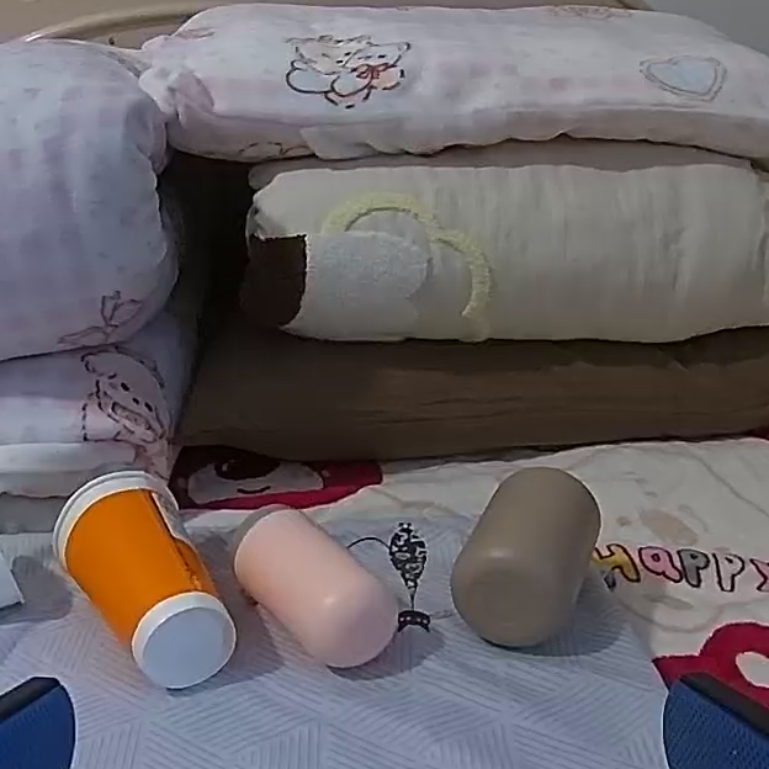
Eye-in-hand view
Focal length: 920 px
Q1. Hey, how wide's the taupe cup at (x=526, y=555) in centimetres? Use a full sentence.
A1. The true width of the taupe cup at (x=526, y=555) is 7.5cm.

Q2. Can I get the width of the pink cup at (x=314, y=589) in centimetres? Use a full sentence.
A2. The physical width of the pink cup at (x=314, y=589) comes out to 5.9cm.

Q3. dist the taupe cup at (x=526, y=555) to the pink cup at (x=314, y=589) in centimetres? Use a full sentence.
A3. The straight-line distance between the taupe cup at (x=526, y=555) and the pink cup at (x=314, y=589) is 12.2cm.

